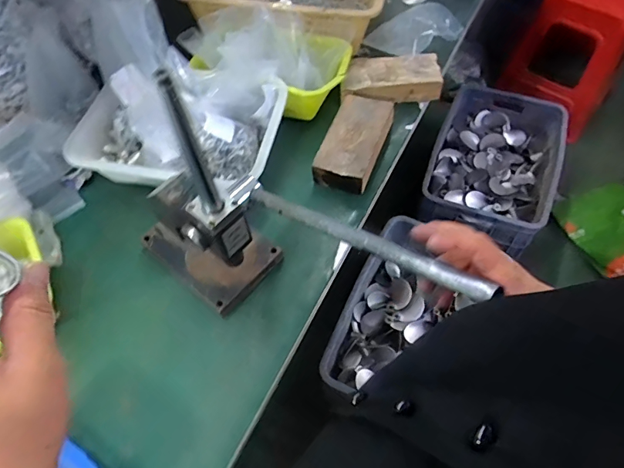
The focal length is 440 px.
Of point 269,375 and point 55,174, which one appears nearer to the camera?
point 269,375

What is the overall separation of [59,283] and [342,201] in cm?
45.0

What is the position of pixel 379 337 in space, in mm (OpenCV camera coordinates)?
(176, 269, 1135)

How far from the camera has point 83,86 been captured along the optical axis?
0.728 m

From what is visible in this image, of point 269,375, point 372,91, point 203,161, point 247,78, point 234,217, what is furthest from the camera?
point 372,91

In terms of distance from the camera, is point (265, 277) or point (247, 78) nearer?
point (265, 277)

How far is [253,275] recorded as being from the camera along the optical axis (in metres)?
0.623

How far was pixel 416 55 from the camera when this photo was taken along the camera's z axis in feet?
2.634

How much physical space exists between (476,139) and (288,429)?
104.6 centimetres

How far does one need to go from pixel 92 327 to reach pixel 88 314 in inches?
0.87

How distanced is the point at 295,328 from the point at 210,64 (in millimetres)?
482

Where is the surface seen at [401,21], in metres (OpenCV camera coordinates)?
(0.174, -0.414, 0.861)

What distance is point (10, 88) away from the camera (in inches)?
29.74

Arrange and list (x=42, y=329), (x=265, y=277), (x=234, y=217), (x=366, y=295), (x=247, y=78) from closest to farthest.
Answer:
(x=42, y=329) < (x=234, y=217) < (x=265, y=277) < (x=247, y=78) < (x=366, y=295)

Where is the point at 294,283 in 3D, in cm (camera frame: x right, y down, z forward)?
(-2.6, 7.3, 64.3)

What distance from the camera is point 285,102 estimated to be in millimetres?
724

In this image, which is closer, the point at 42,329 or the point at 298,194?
the point at 42,329

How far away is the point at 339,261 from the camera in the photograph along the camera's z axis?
2.120ft

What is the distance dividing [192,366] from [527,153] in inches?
52.11

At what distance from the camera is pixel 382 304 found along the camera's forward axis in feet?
3.754

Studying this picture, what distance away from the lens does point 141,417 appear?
0.547 m

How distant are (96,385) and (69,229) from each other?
0.891ft

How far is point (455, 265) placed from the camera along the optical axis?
1.273 feet
